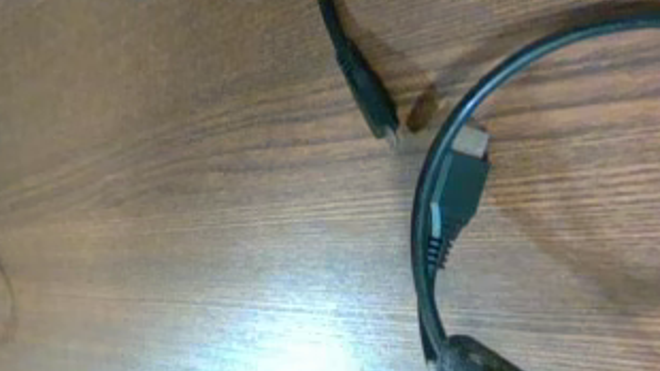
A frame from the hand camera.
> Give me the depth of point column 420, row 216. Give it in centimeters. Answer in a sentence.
Point column 420, row 216 sits 27.0 cm from the camera.
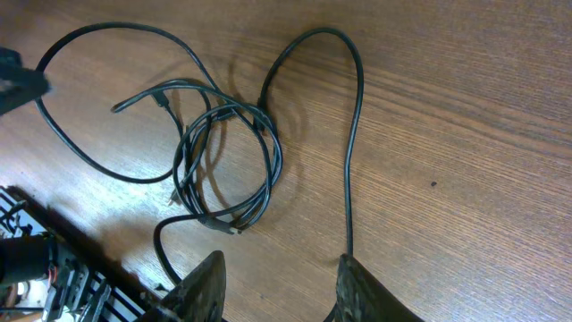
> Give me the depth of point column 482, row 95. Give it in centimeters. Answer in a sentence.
Point column 482, row 95 sits 25.3 cm from the camera.
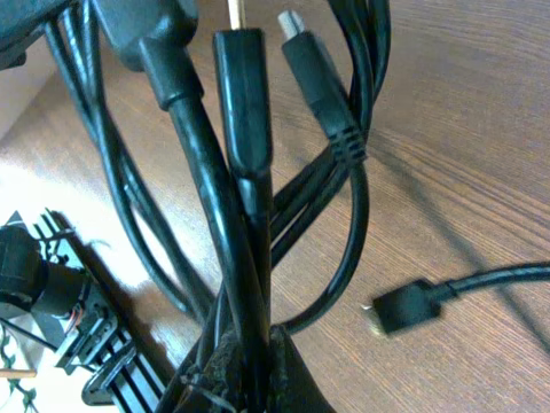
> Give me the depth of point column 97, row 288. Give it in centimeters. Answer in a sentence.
Point column 97, row 288 sits 46.9 cm from the camera.
